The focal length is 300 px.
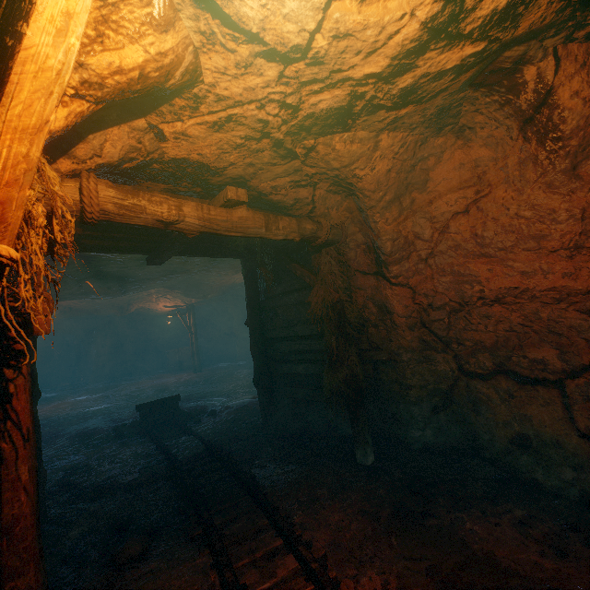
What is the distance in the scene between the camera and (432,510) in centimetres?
361

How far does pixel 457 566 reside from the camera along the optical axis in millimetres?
2824

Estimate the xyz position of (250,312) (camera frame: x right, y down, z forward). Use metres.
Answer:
(-1.06, 0.43, 6.98)

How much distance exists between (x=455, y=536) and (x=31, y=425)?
4267 millimetres

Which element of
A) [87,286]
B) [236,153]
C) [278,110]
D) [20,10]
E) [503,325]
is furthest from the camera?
[87,286]

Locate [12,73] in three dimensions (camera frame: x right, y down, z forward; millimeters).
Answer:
(-983, -771, 1026)

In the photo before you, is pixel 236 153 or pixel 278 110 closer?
pixel 278 110

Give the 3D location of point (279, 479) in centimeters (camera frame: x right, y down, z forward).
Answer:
(-23, 284, 453)

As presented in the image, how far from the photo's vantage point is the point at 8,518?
2227 millimetres

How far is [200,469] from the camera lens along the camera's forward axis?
5316 mm

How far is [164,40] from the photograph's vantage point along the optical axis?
1966 mm

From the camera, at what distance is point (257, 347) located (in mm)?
6934

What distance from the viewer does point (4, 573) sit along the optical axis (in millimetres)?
2160

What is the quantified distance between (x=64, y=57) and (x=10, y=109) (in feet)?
1.01

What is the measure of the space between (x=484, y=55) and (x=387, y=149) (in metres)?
1.32

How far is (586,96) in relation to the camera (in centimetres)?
274

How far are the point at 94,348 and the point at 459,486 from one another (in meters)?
27.4

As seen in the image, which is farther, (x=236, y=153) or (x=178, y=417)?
(x=178, y=417)

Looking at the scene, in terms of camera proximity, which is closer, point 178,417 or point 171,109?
point 171,109

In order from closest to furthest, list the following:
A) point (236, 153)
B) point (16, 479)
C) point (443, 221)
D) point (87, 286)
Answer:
point (16, 479), point (236, 153), point (443, 221), point (87, 286)

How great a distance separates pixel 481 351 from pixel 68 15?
4.99 m

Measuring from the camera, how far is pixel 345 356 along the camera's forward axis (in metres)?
4.95

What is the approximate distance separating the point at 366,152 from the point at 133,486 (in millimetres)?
6478
